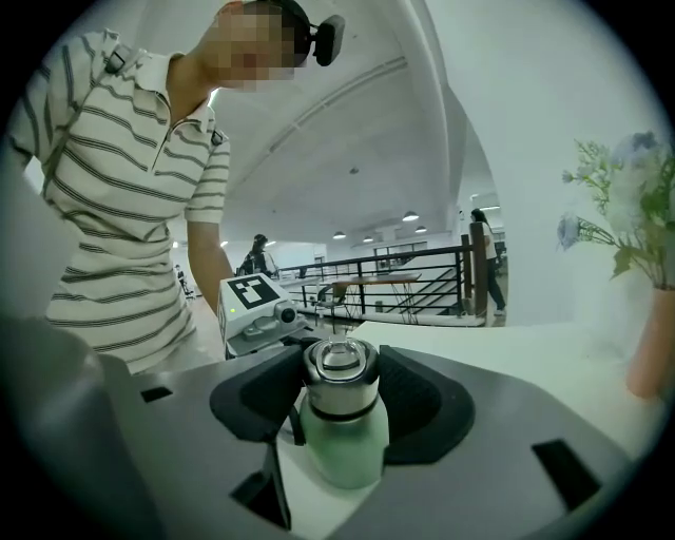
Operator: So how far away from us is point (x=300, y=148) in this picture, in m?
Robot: Its depth is about 2.343 meters.
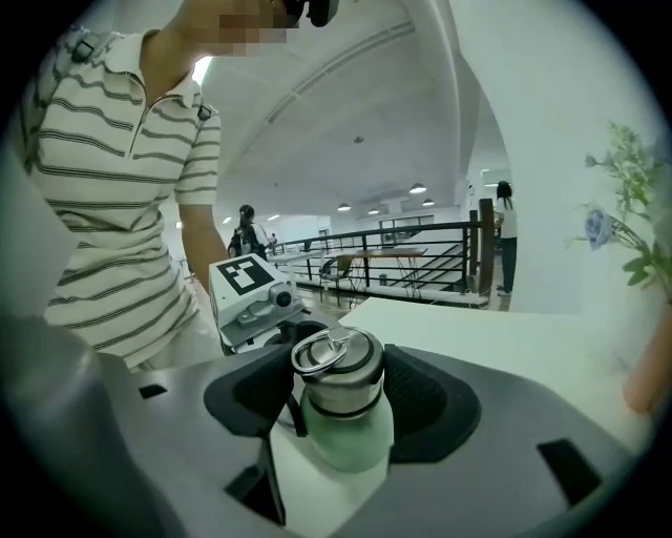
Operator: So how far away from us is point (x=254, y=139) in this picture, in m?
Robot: Its depth is about 2.253 meters.
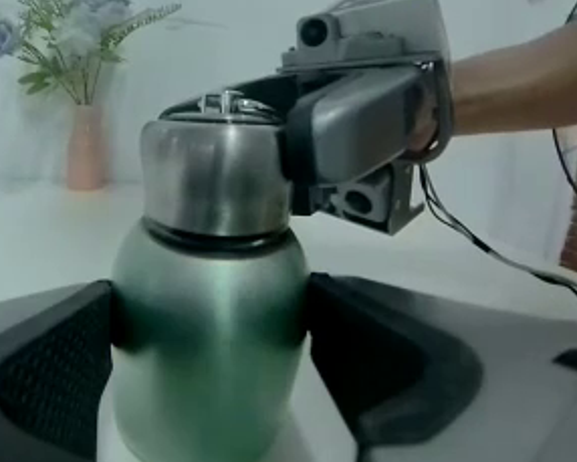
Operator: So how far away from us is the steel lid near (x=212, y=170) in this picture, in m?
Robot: Its depth is about 0.083 meters.
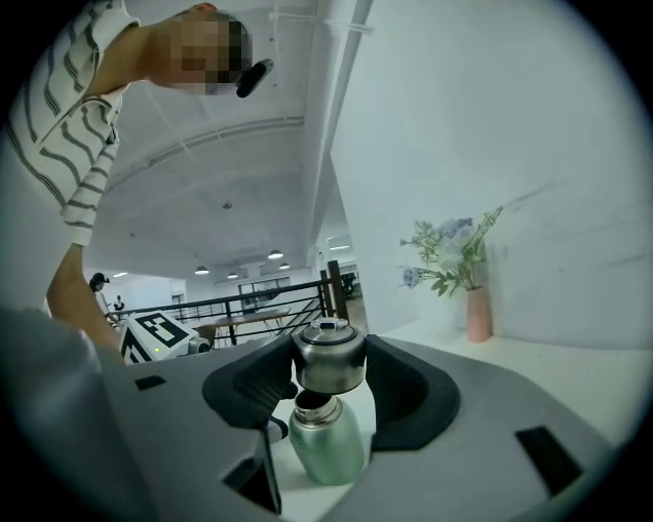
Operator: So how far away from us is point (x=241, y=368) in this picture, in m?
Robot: Its depth is about 0.057 meters.
